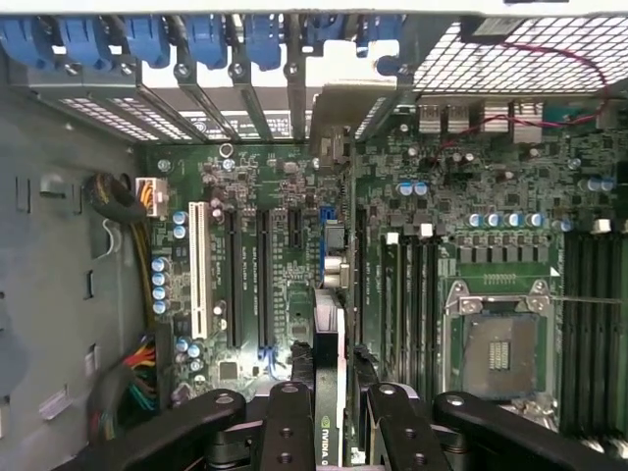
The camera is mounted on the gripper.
the gpu at (329, 382) ↔ the green motherboard at (284, 255) distance (m) ... 0.130
d(pixel (485, 63), pixel (191, 377)) (m) ... 0.246
point-to-point distance pixel (128, 257)–pixel (477, 81) (m) ... 0.220
farther from lens, the green motherboard at (284, 255) or the gpu at (329, 382) ... green motherboard
